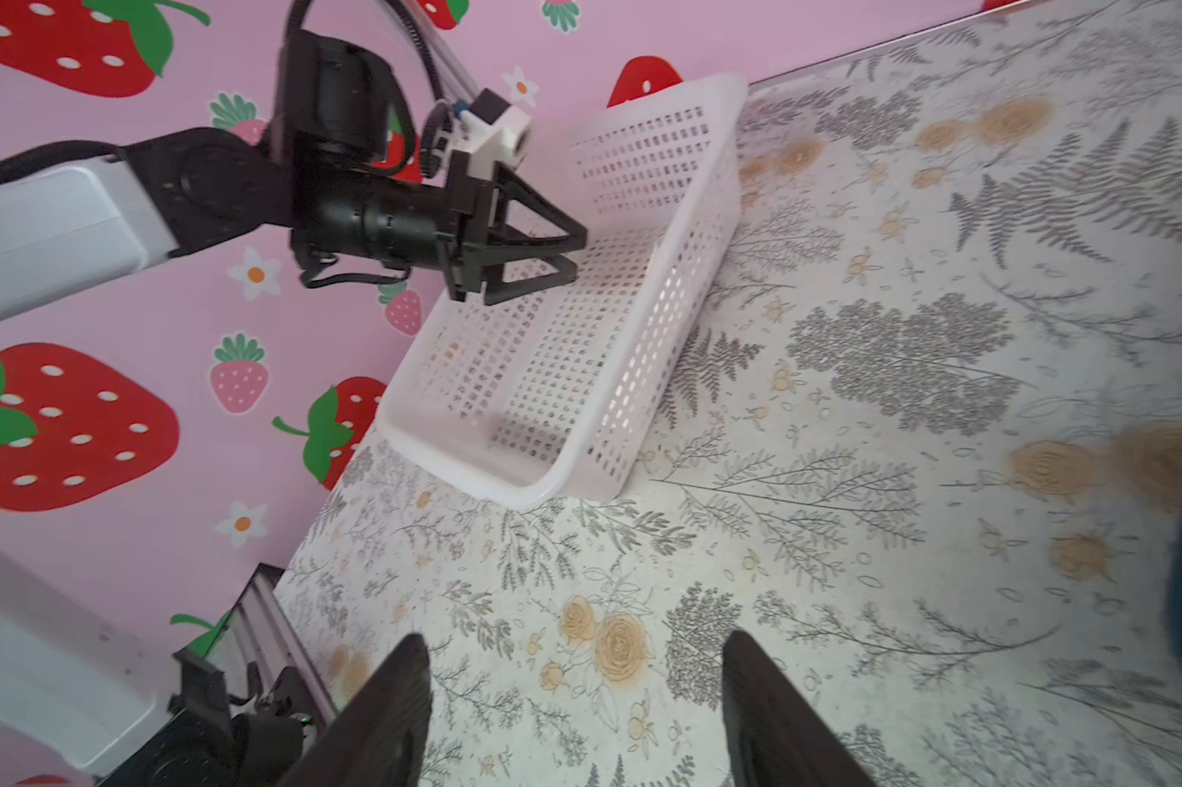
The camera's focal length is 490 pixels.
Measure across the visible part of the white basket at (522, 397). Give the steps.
Physical size: about 35.4 cm
Opposite edges: (479, 497), (656, 94)
Size in pixels = sqrt((656 - 479)^2 + (497 - 94)^2) = 440 px
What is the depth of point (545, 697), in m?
0.333
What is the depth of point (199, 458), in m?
0.613
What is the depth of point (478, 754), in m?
0.342
